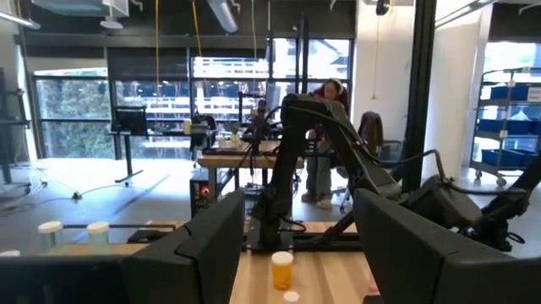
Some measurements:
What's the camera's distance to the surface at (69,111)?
439.1 centimeters.
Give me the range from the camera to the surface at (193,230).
7.1 centimeters.
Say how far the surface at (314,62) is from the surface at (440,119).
207.2 centimeters.
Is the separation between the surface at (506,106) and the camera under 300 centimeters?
No.
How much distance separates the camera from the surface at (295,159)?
64.5 centimeters.
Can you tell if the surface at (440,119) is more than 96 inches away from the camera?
Yes.
